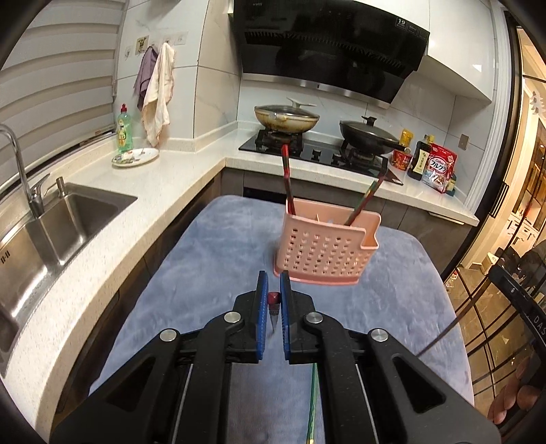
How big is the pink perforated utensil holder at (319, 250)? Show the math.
True size ≈ 15.8 cm
Opposite edges: (321, 284), (335, 205)
Size in the image = √((335 - 321)² + (284 - 205)²) = 80 px
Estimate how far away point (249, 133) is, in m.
1.153
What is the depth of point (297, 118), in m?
0.830
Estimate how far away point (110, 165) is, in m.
0.617
